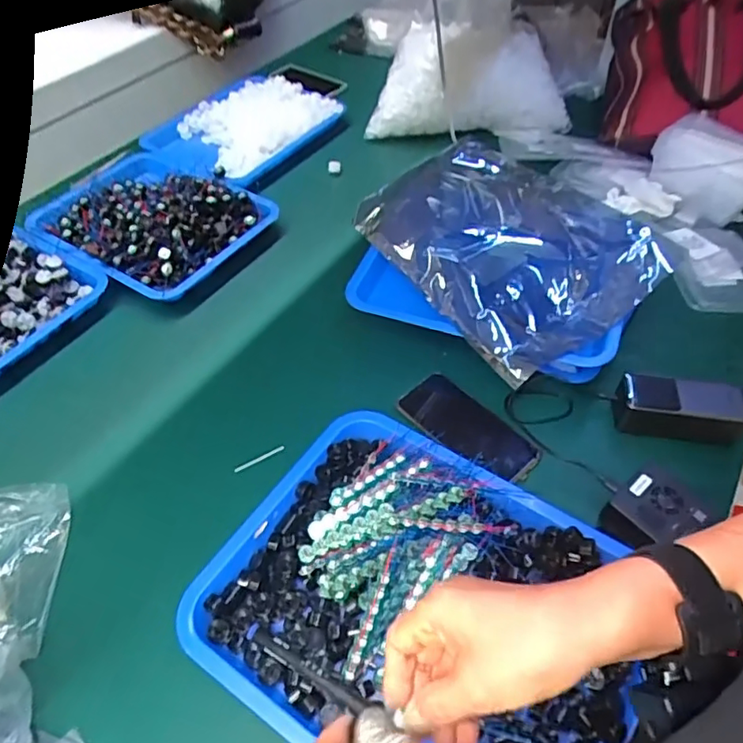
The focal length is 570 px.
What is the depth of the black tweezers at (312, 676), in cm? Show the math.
Edge pixels: (247, 631), (364, 709)
Actual size across the line of sight ≈ 11.9 cm
Size in the image = sqrt((364 - 247)^2 + (709 - 631)^2) = 141 px
Distance from the camera = focal length * actual size / size in the image = 570 * 11.9 / 141 = 48.1 cm
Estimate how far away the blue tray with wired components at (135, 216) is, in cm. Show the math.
Edge pixels: (26, 227), (278, 208)
Actual size across the line of sight ≈ 37.6 cm
Size in the image = sqrt((278 - 26)^2 + (227 - 208)^2) = 253 px
Distance from the camera = focal length * actual size / size in the image = 570 * 37.6 / 253 = 84.7 cm
